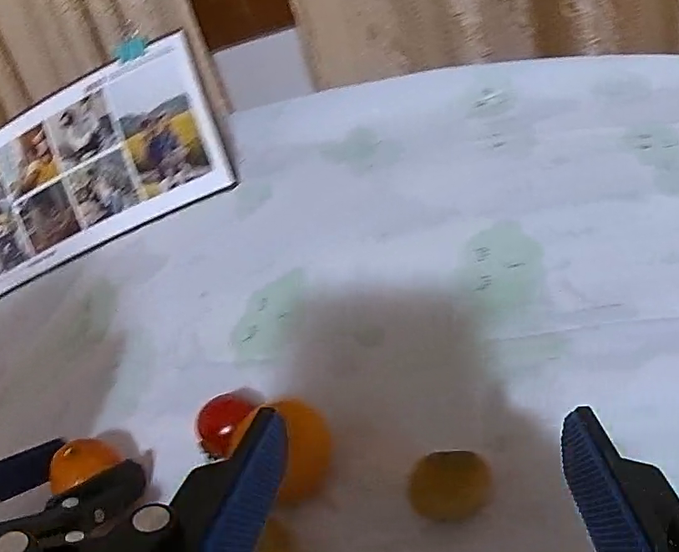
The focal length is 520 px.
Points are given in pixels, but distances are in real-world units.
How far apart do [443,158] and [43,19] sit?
2.151 feet

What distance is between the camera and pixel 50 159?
0.402 m

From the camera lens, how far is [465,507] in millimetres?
151

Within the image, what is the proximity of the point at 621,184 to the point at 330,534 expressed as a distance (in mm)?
249

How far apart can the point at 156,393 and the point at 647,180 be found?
30.8 centimetres

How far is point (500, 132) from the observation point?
35.5 centimetres

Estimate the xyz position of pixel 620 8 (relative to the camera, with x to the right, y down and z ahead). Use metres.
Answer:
(0.372, -0.377, 0.561)

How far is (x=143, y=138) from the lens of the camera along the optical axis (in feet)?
1.328

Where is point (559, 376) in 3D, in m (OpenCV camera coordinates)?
(0.088, 0.040, 0.190)

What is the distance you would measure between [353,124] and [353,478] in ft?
1.076

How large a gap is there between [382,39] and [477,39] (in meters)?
0.155

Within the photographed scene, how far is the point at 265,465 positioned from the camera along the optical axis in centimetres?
10.3

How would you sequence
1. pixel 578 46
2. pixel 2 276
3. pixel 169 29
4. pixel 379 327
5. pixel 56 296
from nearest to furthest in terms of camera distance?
pixel 379 327, pixel 56 296, pixel 2 276, pixel 578 46, pixel 169 29

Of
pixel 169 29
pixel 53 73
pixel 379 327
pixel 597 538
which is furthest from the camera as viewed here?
pixel 53 73

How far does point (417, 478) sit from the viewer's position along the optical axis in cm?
16.0

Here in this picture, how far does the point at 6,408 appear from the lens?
0.969ft

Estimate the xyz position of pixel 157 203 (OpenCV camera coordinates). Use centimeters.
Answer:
(-15.9, -6.2, 42.3)

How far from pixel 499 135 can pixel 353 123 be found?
0.454 ft

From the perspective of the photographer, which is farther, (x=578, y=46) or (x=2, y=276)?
(x=578, y=46)

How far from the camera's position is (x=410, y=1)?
0.591m

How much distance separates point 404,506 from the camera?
0.171m

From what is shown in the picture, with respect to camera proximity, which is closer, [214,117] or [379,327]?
[379,327]

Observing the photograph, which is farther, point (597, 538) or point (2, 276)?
point (2, 276)
